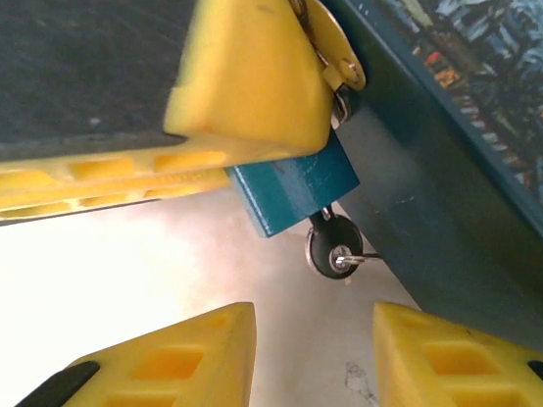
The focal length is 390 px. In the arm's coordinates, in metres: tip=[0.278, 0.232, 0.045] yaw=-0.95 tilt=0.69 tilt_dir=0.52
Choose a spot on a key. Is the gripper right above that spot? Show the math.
Key: pixel (332, 248)
Spot straight below the gripper: (304, 306)
Offset right in the image ≈ 0.004 m
Offset up in the image ≈ 0.018 m
Image right, in the arm's axes = (cos(yaw), sin(yaw)) = (cos(-0.95), sin(-0.95)) = (0.582, -0.813)
Image up, in the arm's axes = (-sin(yaw), cos(yaw)) = (0.813, 0.582)
Move = offset right × image right + offset up × image up = 0.004 × (0.582, -0.813) + 0.018 × (0.813, 0.582) = (0.017, 0.007) m
Target = tip + move = (0.278, 0.232) + (0.017, 0.007) = (0.295, 0.239) m
Length of the move = √(0.017² + 0.007²) = 0.018 m
Lined up (within 0.02 m)? 0.018 < 0.02, so yes
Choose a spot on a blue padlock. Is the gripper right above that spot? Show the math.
Blue padlock: pixel (294, 193)
Spot straight below the gripper: (304, 306)
Offset right in the image ≈ -0.007 m
Offset up in the image ≈ 0.028 m
Image right, in the arm's axes = (cos(yaw), sin(yaw)) = (cos(-0.95), sin(-0.95)) = (0.582, -0.813)
Image up, in the arm's axes = (-sin(yaw), cos(yaw)) = (0.813, 0.582)
Move = offset right × image right + offset up × image up = -0.007 × (0.582, -0.813) + 0.028 × (0.813, 0.582) = (0.019, 0.022) m
Target = tip + move = (0.278, 0.232) + (0.019, 0.022) = (0.297, 0.254) m
Length of the move = √(0.019² + 0.022²) = 0.029 m
Lined up (within 0.02 m)? 0.029 ≥ 0.02, so no
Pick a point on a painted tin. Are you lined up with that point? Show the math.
Painted tin: pixel (509, 83)
Spot straight below the gripper: (304, 306)
Offset right in the image ≈ 0.030 m
Offset up in the image ≈ 0.044 m
Image right, in the arm's axes = (cos(yaw), sin(yaw)) = (cos(-0.95), sin(-0.95)) = (0.582, -0.813)
Image up, in the arm's axes = (-sin(yaw), cos(yaw)) = (0.813, 0.582)
Move = offset right × image right + offset up × image up = 0.030 × (0.582, -0.813) + 0.044 × (0.813, 0.582) = (0.053, 0.001) m
Target = tip + move = (0.278, 0.232) + (0.053, 0.001) = (0.331, 0.233) m
Length of the move = √(0.053² + 0.001²) = 0.053 m
Lined up (within 0.02 m)? 0.053 ≥ 0.02, so no
